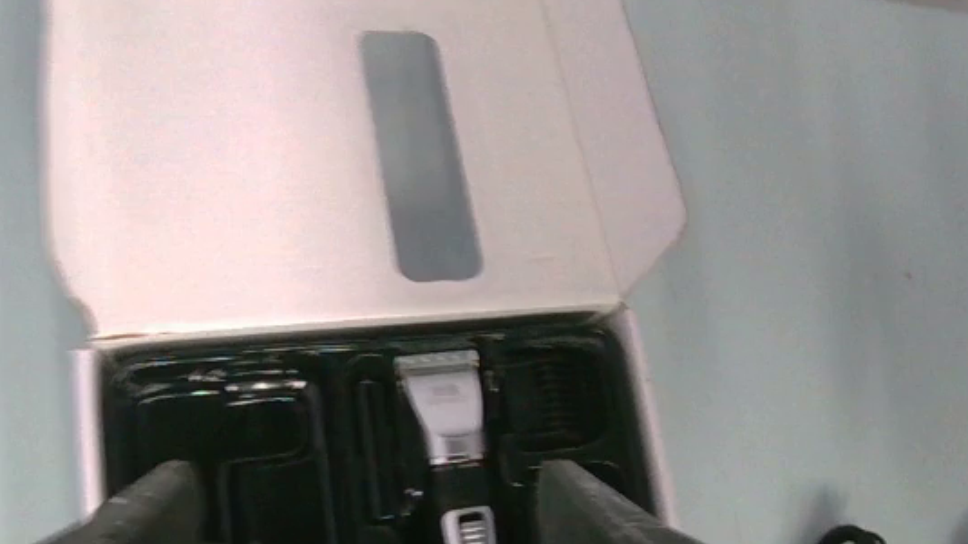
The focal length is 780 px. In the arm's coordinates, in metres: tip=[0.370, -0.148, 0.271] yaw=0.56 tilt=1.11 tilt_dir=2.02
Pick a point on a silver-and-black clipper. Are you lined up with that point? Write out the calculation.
Silver-and-black clipper: pixel (438, 376)
Where the gripper would land if it went straight down: (278, 531)
Offset right in the picture ≈ 0.079 m
Offset up in the picture ≈ 0.077 m
Picture right, in the arm's axes = (cos(yaw), sin(yaw)) = (cos(0.56), sin(0.56)) = (0.847, 0.531)
Picture up, in the arm's axes = (-sin(yaw), cos(yaw)) = (-0.531, 0.847)
Move = offset right × picture right + offset up × picture up = 0.079 × (0.847, 0.531) + 0.077 × (-0.531, 0.847) = (0.026, 0.107) m
Goal = tip + move = (0.370, -0.148) + (0.026, 0.107) = (0.396, -0.041) m
Distance to move = √(0.026² + 0.107²) = 0.110 m
Lined up (within 0.02 m)? 0.110 ≥ 0.02, so no
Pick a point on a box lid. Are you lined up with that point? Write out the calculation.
Box lid: pixel (221, 235)
Where the gripper would land if it went straight down: (278, 531)
Offset right in the picture ≈ -0.031 m
Offset up in the picture ≈ 0.136 m
Picture right, in the arm's axes = (cos(yaw), sin(yaw)) = (cos(0.56), sin(0.56)) = (0.847, 0.531)
Picture up, in the arm's axes = (-sin(yaw), cos(yaw)) = (-0.531, 0.847)
Move = offset right × picture right + offset up × picture up = -0.031 × (0.847, 0.531) + 0.136 × (-0.531, 0.847) = (-0.098, 0.099) m
Goal = tip + move = (0.370, -0.148) + (-0.098, 0.099) = (0.272, -0.049) m
Distance to move = √((-0.098)² + 0.099²) = 0.139 m
Lined up (within 0.02 m)? 0.139 ≥ 0.02, so no
